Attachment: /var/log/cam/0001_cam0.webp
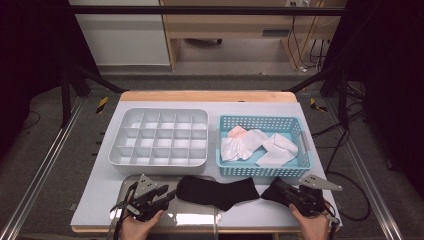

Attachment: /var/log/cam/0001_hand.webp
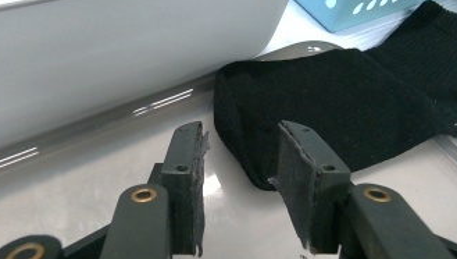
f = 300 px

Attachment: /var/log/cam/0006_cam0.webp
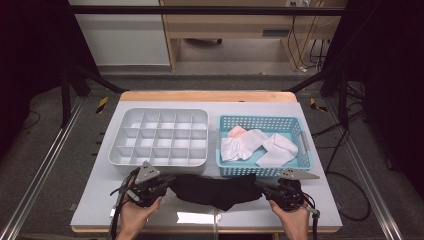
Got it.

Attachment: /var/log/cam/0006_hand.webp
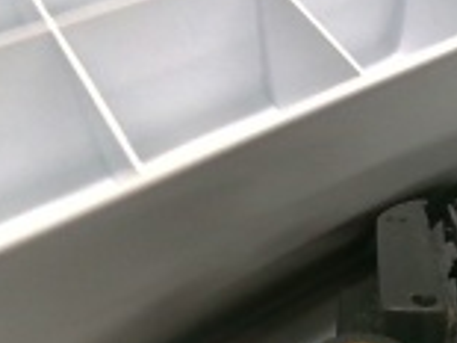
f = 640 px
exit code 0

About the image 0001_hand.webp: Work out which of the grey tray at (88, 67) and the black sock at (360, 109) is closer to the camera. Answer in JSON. {"answer": "grey tray"}
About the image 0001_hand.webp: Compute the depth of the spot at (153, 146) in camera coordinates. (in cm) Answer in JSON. {"answer_cm": 15.3}
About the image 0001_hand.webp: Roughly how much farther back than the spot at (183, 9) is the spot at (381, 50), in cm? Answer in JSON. {"answer_cm": 9.8}
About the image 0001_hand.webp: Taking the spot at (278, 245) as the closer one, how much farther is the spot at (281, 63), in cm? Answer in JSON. {"answer_cm": 5.4}
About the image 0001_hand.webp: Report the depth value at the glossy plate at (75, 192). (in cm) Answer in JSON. {"answer_cm": 13.2}
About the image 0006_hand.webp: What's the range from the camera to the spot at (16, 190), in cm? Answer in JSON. {"answer_cm": 21.4}
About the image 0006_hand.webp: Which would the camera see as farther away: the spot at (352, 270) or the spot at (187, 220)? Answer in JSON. {"answer": "spot at (352, 270)"}
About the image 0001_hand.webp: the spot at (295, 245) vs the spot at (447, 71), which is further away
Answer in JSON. {"answer": "spot at (447, 71)"}
